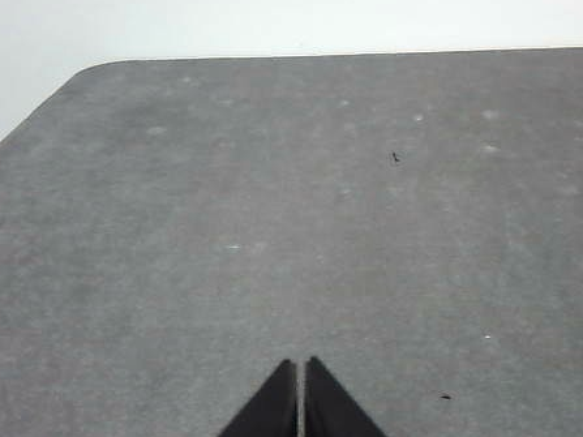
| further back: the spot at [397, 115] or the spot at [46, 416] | The spot at [397, 115] |
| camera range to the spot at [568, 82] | 23 inches |
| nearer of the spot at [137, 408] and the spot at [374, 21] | The spot at [137, 408] |
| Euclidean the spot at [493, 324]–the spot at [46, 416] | 9 inches |
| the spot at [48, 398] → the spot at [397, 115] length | 15 inches |
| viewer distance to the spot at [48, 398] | 11 inches |
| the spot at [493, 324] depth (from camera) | 12 inches |
